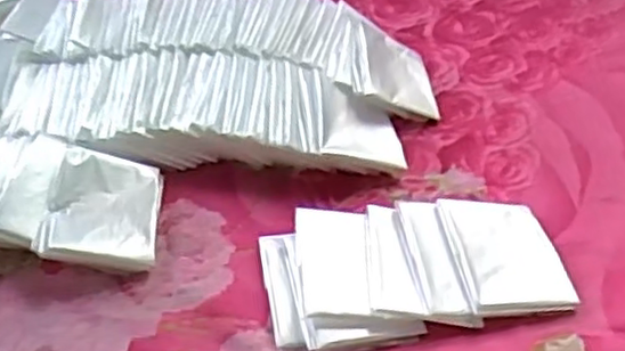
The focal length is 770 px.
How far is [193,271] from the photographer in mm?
461

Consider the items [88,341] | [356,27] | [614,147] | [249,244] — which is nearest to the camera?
[88,341]

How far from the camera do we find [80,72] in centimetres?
55.3

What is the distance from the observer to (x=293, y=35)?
1.927ft

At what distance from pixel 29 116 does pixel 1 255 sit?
0.106 meters

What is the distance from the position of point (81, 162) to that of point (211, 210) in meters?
0.088

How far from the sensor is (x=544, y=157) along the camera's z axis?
53.2 centimetres

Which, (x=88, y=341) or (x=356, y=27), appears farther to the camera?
(x=356, y=27)

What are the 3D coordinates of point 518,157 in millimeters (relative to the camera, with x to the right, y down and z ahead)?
(142, -12, 535)

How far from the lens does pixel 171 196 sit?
51.0cm

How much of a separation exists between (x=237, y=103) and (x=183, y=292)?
145 mm

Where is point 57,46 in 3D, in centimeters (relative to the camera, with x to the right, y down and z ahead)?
(-19.1, -9.7, 57.6)

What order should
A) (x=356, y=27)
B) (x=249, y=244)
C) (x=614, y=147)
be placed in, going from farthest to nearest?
(x=356, y=27) > (x=614, y=147) > (x=249, y=244)

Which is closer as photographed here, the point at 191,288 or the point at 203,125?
the point at 191,288

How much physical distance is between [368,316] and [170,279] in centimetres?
12.2

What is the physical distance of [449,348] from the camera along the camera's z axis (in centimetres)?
41.8

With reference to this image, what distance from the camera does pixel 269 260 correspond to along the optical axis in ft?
1.510

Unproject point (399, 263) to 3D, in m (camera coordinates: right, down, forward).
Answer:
(0.051, 0.052, 0.448)

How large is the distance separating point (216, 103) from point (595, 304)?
0.275 meters

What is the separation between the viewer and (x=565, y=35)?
0.643 metres

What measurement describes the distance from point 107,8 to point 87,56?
5.5 cm

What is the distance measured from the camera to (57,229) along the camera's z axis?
451 millimetres

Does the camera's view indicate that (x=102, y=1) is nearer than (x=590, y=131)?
No
